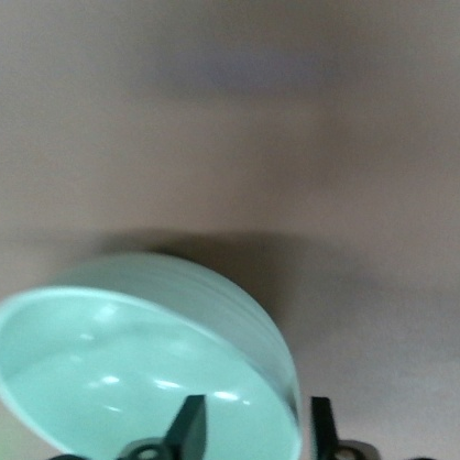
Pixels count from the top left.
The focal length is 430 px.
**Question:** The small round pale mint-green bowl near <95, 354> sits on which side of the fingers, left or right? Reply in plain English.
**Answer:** In the photo, the small round pale mint-green bowl near <95, 354> is found to the left of the gripper.

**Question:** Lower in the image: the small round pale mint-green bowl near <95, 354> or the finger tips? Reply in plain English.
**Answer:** In the image, the finger tips appear lower than the small round pale mint-green bowl near <95, 354>.

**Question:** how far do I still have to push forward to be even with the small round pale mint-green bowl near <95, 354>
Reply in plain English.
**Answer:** The small round pale mint-green bowl near <95, 354> lies ahead of the gripper tips, along the gripper axis, by 5.0 centimeters.

